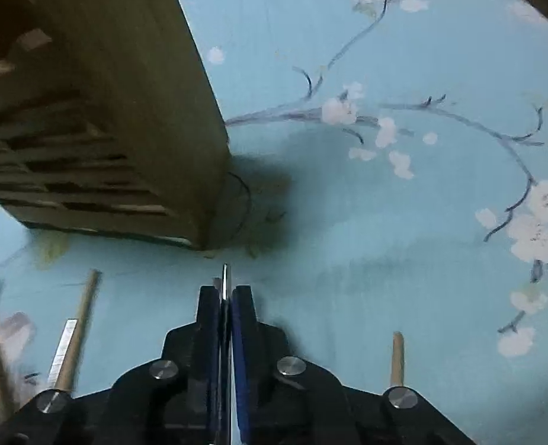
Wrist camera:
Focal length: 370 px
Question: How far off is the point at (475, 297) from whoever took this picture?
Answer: 12.8 cm

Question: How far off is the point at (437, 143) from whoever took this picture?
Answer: 17.3 cm

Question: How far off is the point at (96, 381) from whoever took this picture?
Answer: 13.8 cm

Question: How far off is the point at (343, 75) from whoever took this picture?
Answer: 21.8 cm

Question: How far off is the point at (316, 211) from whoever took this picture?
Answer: 16.6 cm

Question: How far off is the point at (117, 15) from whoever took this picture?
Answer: 9.2 cm

